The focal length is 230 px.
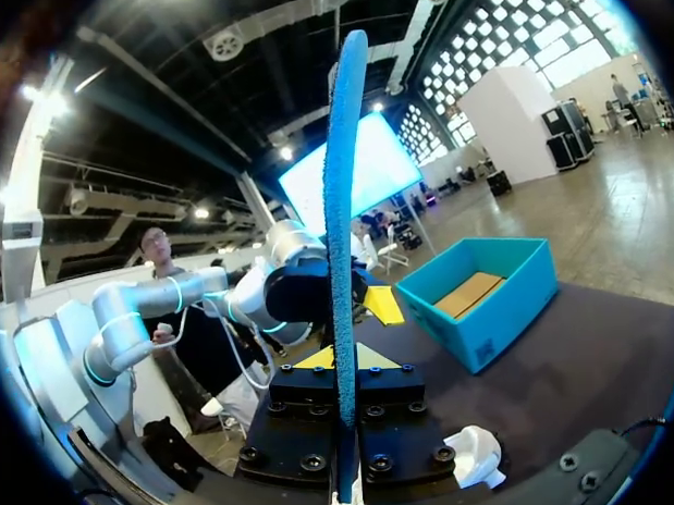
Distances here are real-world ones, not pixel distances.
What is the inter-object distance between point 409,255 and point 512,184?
11.925 feet

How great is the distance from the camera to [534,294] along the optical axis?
34.1cm

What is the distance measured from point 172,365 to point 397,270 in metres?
3.92

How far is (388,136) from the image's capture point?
4.984ft

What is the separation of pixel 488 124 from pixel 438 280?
6.05m

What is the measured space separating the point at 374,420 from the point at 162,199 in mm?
7164

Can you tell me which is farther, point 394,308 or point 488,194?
point 488,194

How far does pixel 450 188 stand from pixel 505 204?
9.435ft

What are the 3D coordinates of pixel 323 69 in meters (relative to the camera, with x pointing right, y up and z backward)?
(-0.417, 4.850, -4.625)

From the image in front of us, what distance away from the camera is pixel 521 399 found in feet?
0.72

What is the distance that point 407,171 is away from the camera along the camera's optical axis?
60.80 inches

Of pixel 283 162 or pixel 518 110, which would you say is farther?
pixel 283 162

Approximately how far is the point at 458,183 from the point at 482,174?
0.86m

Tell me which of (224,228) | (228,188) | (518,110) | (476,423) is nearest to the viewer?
(476,423)

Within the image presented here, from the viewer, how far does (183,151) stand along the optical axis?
439.1cm

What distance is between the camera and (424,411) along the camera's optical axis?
59 millimetres

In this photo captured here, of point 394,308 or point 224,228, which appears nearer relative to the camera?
point 394,308

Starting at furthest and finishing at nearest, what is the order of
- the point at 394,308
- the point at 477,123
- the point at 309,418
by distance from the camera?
the point at 477,123 > the point at 394,308 > the point at 309,418

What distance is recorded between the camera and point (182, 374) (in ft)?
6.59

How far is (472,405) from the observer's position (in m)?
0.28

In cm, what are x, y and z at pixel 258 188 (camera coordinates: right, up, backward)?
(-249.3, 202.3, -679.5)

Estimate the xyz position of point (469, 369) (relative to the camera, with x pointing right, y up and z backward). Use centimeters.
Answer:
(26.3, -23.3, -35.8)

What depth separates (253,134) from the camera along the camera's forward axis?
557.7 centimetres
